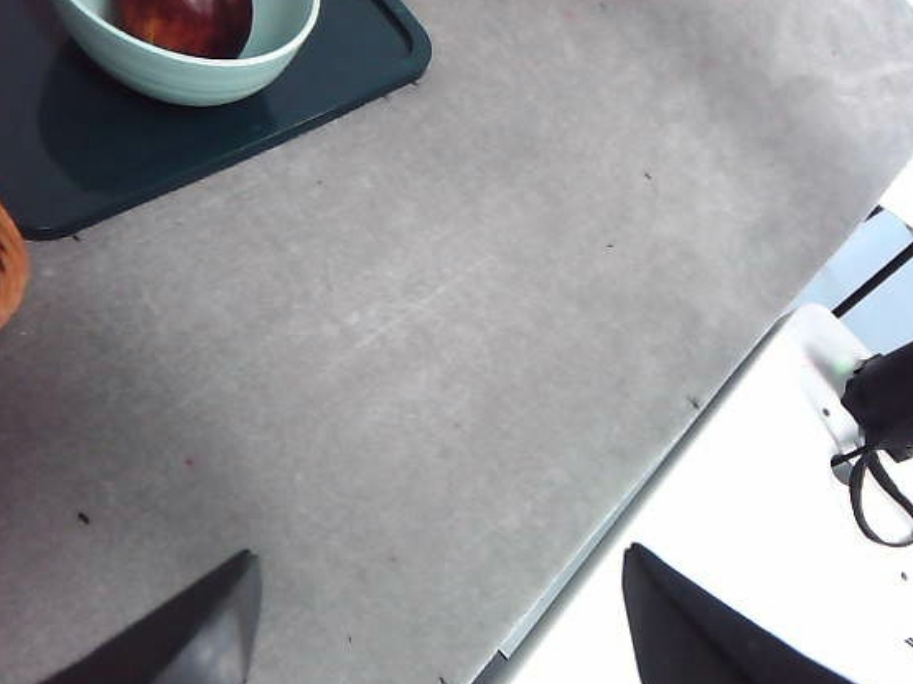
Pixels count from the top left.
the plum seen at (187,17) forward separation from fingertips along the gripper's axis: 0.260 metres.
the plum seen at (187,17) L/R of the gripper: Left.
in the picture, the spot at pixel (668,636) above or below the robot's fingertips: Below.
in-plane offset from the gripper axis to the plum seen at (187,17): Left: 0.114 metres; up: 0.108 metres.
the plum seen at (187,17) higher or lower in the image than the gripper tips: Higher.
